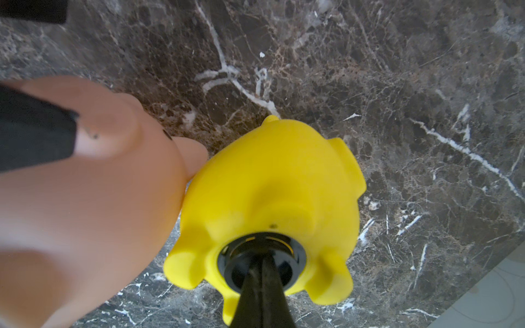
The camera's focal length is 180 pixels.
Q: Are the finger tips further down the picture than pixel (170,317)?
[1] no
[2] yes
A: 1
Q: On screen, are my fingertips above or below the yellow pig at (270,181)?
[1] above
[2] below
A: 2
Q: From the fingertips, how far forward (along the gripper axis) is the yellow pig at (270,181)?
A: 0.8 cm
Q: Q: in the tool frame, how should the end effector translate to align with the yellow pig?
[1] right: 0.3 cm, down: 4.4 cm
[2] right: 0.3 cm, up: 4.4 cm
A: 2
